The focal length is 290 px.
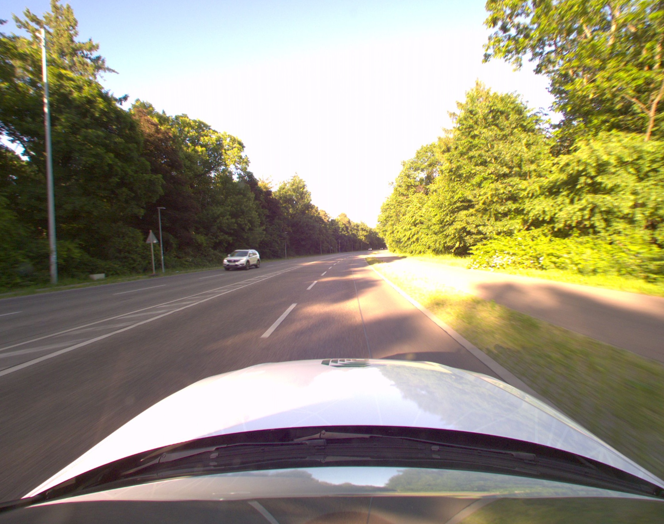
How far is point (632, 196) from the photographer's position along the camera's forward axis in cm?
1087

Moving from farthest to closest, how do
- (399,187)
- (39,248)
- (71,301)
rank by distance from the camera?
1. (399,187)
2. (39,248)
3. (71,301)

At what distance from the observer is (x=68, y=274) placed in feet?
59.6

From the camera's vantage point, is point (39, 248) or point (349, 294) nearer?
point (349, 294)

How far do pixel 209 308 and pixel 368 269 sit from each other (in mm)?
14569

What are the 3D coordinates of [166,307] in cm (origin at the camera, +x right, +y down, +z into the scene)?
(-446, 121, 810)

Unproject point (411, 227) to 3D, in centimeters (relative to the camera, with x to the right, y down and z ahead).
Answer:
(1122, -482, 4043)

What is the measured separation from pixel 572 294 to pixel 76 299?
50.3 feet

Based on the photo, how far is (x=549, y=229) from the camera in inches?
582

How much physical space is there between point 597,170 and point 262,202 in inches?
1817

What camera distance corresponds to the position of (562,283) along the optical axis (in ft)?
32.0

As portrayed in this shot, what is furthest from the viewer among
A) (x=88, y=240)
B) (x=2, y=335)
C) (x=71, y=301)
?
(x=88, y=240)

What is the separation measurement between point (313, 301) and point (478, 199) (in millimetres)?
13708

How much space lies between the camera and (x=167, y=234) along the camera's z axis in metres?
28.3

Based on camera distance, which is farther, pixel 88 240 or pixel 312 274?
pixel 88 240

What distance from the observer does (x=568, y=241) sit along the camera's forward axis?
12.5 meters

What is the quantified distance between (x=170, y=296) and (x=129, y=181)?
49.0ft

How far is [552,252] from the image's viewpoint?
1238 cm

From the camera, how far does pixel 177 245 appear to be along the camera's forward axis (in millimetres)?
28866

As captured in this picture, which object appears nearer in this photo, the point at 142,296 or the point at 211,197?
the point at 142,296

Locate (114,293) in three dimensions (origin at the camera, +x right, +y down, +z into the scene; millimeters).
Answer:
(-8345, 1159, 11582)

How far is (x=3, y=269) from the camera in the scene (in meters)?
14.4

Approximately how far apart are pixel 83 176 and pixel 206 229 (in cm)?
1661
